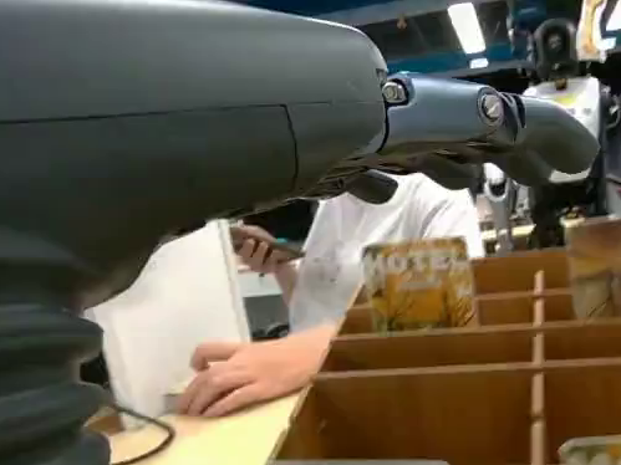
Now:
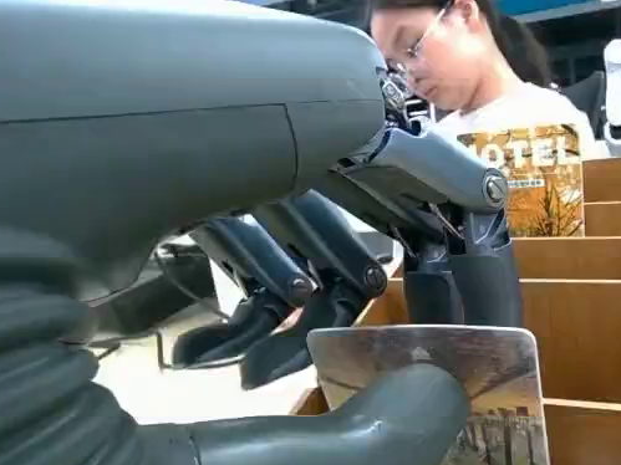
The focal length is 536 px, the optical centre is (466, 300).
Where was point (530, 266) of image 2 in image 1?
[436, 354]
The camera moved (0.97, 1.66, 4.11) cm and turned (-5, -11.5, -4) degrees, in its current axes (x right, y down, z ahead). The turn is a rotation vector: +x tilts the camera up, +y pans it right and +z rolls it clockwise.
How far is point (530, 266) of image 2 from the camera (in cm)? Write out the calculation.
Same point in image 1: (436, 354)
Lens distortion: small
Without the rotation = (436, 354) rotated by (5, 11.5, 4) degrees = (542, 309)
Disparity in y = 309 - 266 = 43 px
Pixels from centre = 309 - 300 = 9 px
Depth = (focal length * move down - pixels from centre * move ahead) / disparity = (536 * 1.66 - 9 * 4.11) / 43 = (889.76 - 36.99) / 43 = 852.77 / 43 = 19.8 cm
